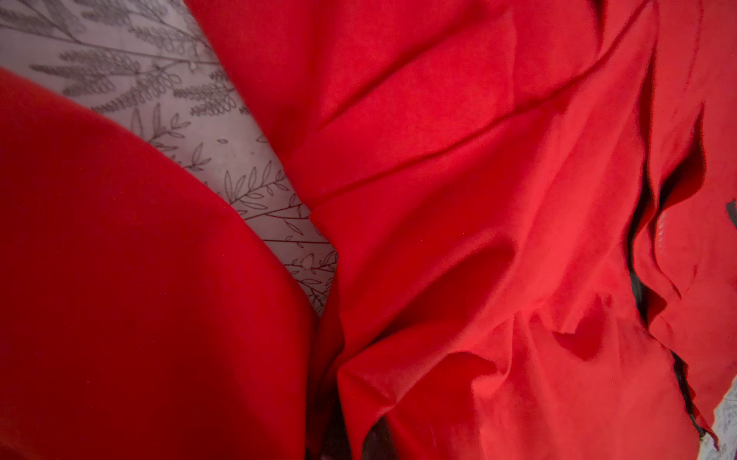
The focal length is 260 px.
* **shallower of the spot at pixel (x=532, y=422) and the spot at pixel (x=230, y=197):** The spot at pixel (x=230, y=197).
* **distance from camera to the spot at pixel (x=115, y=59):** 3.0 inches.
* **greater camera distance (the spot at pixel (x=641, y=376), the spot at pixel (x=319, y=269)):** The spot at pixel (x=641, y=376).
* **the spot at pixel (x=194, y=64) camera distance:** 3.2 inches.
